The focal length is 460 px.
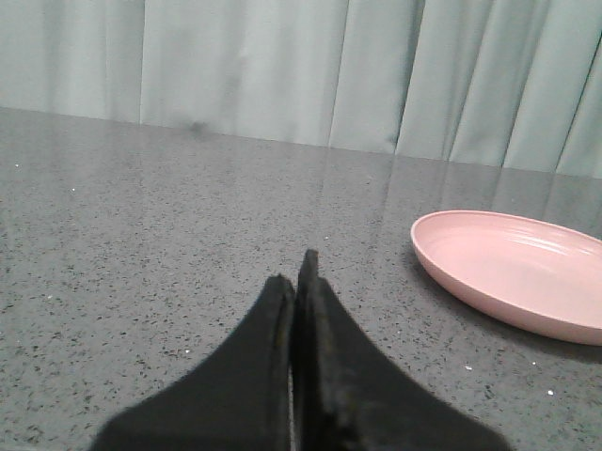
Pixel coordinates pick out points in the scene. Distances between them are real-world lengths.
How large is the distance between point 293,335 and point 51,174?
47.7 cm

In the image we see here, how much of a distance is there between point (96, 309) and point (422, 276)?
0.782ft

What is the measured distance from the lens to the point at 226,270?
1.123 feet

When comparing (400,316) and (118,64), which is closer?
(400,316)

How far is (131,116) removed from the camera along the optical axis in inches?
30.60

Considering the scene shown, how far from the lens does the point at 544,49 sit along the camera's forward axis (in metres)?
0.74

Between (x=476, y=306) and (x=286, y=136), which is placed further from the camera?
(x=286, y=136)

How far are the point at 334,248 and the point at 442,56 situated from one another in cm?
47.2

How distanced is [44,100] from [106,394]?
0.70m

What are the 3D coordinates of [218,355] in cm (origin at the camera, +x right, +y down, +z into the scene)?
(-1.4, 2.6, 8.0)

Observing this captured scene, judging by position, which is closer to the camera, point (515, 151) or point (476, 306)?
point (476, 306)

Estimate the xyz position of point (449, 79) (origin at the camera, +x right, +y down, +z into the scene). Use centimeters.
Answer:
(23.8, -20.2, 74.9)

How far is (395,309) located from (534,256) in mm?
184

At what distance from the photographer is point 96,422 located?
201 mm

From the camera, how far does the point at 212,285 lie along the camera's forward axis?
1.049 feet

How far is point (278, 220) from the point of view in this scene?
1.475ft

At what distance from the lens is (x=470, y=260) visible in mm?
402

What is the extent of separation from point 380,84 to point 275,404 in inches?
28.89

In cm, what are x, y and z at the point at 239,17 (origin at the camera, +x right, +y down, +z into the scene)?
(-9.8, -29.3, 72.5)

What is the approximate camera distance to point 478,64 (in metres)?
0.74

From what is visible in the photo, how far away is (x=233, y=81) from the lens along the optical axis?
0.76 m

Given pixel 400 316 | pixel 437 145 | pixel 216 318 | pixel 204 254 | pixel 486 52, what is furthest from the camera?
pixel 437 145

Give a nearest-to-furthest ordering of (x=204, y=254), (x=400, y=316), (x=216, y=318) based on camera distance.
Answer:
(x=216, y=318)
(x=400, y=316)
(x=204, y=254)
